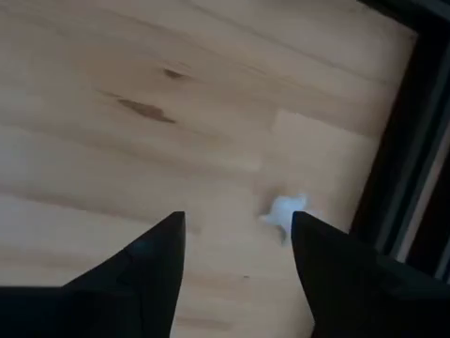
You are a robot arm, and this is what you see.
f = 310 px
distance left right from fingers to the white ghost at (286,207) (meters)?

0.033 m to the right

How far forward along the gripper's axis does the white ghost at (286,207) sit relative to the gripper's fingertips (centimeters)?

5.7 cm

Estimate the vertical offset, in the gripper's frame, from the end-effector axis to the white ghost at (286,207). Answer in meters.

0.024 m down

